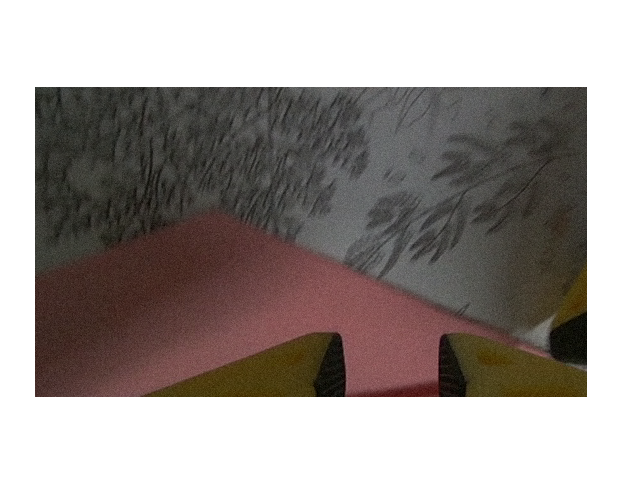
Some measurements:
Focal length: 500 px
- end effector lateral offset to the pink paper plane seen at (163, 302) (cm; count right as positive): -5.1
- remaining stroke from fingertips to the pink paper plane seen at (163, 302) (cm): 1.8
